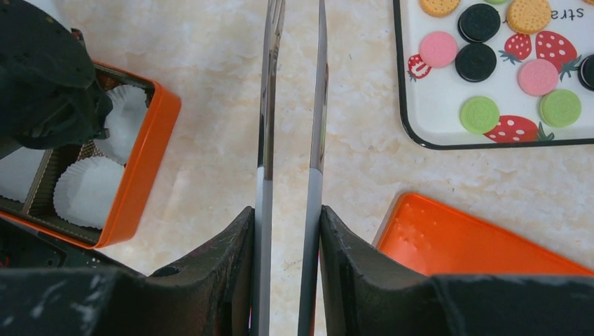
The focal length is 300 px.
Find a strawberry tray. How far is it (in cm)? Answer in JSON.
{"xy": [433, 89], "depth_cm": 37.2}
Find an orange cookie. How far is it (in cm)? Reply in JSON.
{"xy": [535, 19], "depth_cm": 36.0}
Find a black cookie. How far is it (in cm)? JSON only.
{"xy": [475, 59], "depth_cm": 36.0}
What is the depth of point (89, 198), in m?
0.375
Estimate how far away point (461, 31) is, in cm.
36.8
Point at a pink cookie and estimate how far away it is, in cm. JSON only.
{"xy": [438, 49], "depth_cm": 37.1}
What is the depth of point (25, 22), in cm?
15.9
